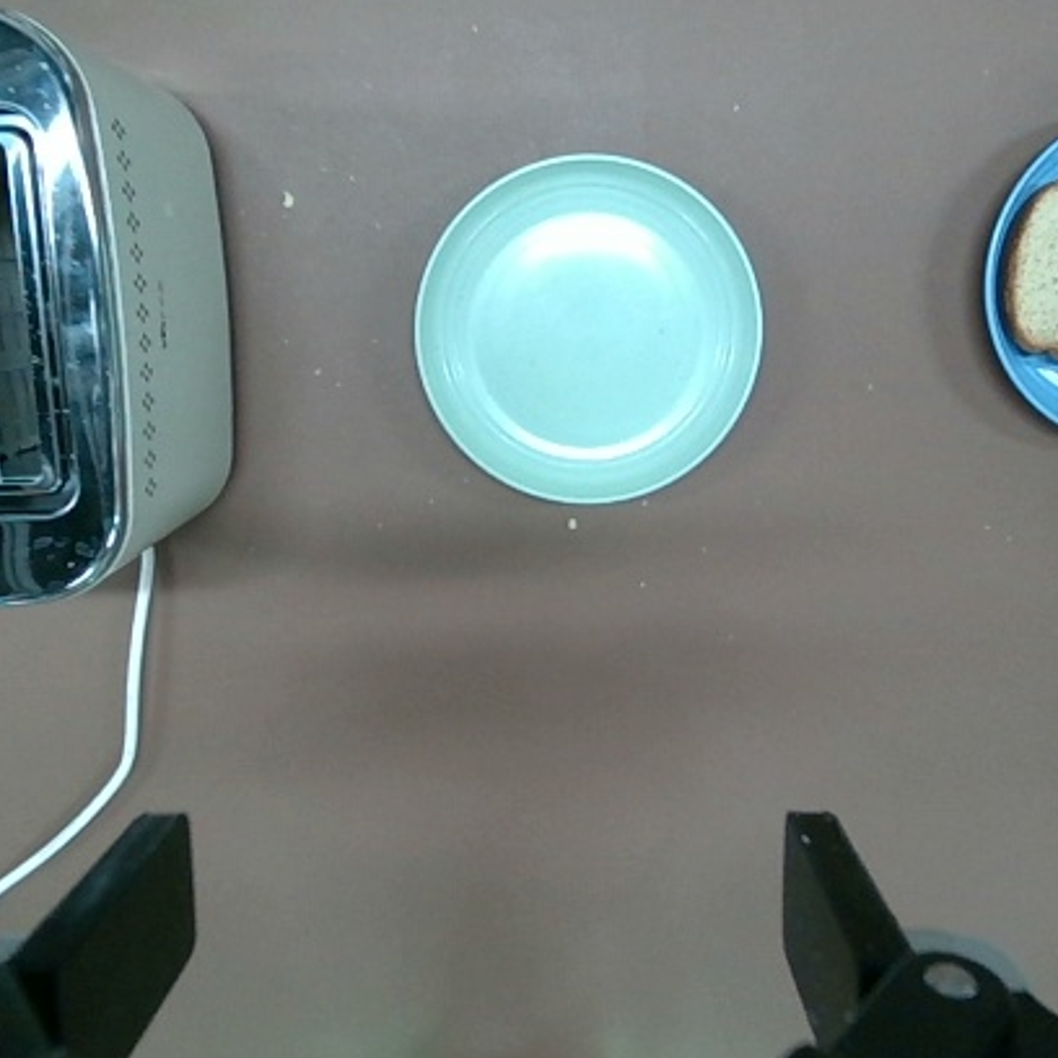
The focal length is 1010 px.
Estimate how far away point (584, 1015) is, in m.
0.673
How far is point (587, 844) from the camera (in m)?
0.652
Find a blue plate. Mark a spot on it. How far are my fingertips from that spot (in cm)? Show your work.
Where the fingertips would meet: at (493, 835), depth ≈ 16.4 cm
Blue plate: at (589, 299), depth ≈ 58.5 cm
Forward = object depth - fingertip depth = 58.5 - 16.4 = 42.1 cm
Right of the fingertips ≈ 3.0 cm
Down from the fingertips ≈ -15.3 cm
Straight-line distance = √(forward² + right² + down²) = √(42.1² + 3.0² + (-15.3)²) = 44.9 cm
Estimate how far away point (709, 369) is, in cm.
58.8
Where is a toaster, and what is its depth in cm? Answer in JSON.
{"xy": [42, 182], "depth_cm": 39.9}
